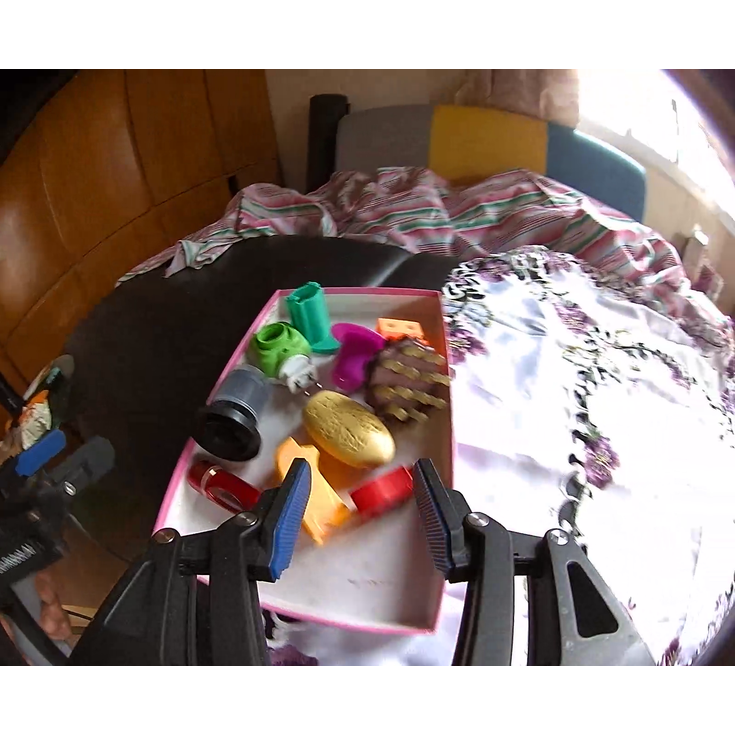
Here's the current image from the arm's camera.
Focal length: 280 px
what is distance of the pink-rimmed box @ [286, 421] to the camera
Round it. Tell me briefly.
Depth: 9 inches.
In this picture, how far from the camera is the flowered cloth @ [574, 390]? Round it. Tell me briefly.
Roughly 9 inches.
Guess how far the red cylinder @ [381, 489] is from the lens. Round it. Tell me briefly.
6 inches from the camera.
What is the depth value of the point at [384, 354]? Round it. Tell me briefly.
Around 7 inches.
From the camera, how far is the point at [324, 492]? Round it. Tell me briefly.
Depth: 6 inches.
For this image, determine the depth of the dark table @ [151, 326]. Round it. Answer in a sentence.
I'd estimate 15 inches.
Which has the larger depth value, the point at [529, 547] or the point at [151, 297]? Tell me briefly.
The point at [151, 297].
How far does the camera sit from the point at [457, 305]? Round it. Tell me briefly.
12 inches, roughly.
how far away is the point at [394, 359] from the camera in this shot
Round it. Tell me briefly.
7 inches or so.
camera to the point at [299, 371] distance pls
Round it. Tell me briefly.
About 9 inches.
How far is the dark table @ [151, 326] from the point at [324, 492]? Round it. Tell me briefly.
Roughly 17 inches.
